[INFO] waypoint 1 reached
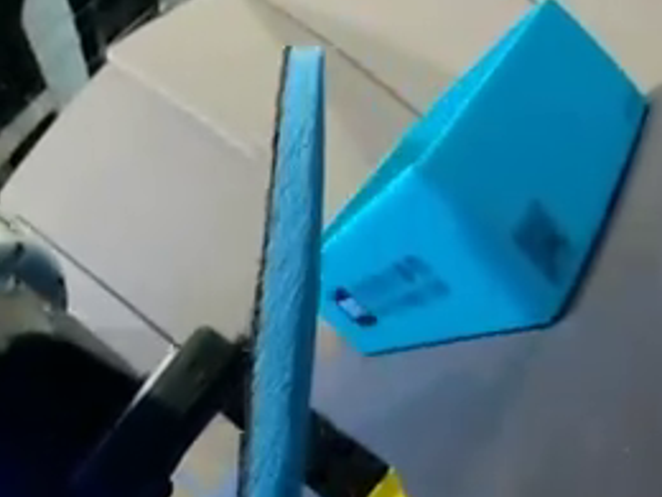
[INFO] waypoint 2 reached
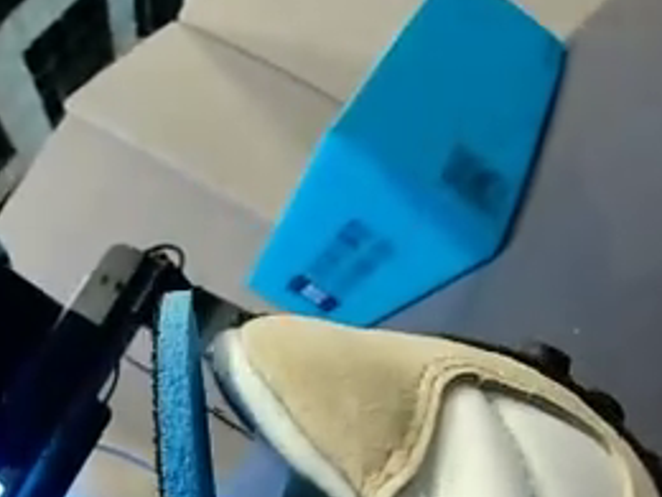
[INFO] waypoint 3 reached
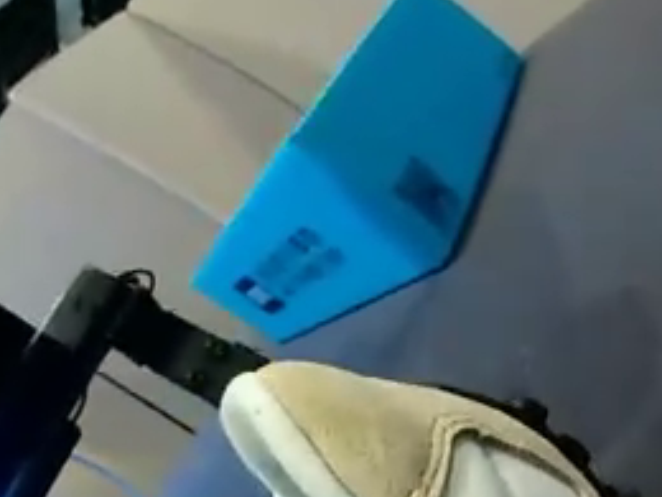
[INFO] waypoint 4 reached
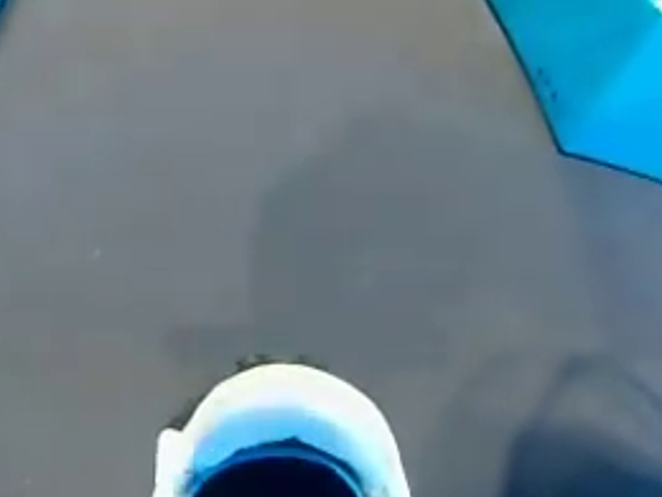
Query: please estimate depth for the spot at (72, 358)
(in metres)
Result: The picture puts the spot at (72, 358) at a depth of 0.23 m.
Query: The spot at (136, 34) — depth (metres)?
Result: Along the camera's viewing axis, the spot at (136, 34) is 0.35 m out.
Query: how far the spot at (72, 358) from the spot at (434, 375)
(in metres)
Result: Going straight from the spot at (72, 358) to the spot at (434, 375) covers 0.18 m.
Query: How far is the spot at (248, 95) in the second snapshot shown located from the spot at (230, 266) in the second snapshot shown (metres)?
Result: Measured point to point, the spot at (248, 95) in the second snapshot shown and the spot at (230, 266) in the second snapshot shown are 0.78 m apart.
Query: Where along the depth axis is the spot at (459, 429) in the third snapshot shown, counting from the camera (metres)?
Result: The spot at (459, 429) in the third snapshot shown is at a depth of 0.09 m.
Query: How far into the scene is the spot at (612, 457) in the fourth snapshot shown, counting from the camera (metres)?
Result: Along the camera's viewing axis, the spot at (612, 457) in the fourth snapshot shown is 0.26 m out.
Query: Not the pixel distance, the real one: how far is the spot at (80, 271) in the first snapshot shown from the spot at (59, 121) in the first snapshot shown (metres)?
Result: The spot at (80, 271) in the first snapshot shown and the spot at (59, 121) in the first snapshot shown sit about 0.59 m from each other.
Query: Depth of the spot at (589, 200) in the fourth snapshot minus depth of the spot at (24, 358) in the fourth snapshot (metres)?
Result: The additional distance from the camera to the spot at (589, 200) in the fourth snapshot, beyond the spot at (24, 358) in the fourth snapshot, is 0.12 m.
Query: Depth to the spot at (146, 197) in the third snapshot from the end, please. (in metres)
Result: In camera coordinates, the spot at (146, 197) in the third snapshot from the end has a depth of 1.85 m.
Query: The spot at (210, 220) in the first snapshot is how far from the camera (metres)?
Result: The depth at the spot at (210, 220) in the first snapshot is 1.84 m.
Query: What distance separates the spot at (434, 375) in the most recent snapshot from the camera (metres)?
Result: From where the picture was taken, the spot at (434, 375) in the most recent snapshot is about 0.26 m away.
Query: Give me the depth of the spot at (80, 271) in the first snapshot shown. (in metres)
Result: Looking through the camera, the spot at (80, 271) in the first snapshot shown is about 1.79 m away.
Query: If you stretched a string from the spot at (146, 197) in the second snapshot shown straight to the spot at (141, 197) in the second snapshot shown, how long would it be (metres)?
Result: The distance from the spot at (146, 197) in the second snapshot shown to the spot at (141, 197) in the second snapshot shown is 0.02 m.
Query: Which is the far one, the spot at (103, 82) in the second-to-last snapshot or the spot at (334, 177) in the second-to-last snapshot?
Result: Seen from the camera, of the spot at (103, 82) in the second-to-last snapshot and the spot at (334, 177) in the second-to-last snapshot the further one is the spot at (103, 82) in the second-to-last snapshot.
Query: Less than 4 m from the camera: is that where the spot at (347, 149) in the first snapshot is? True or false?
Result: True.
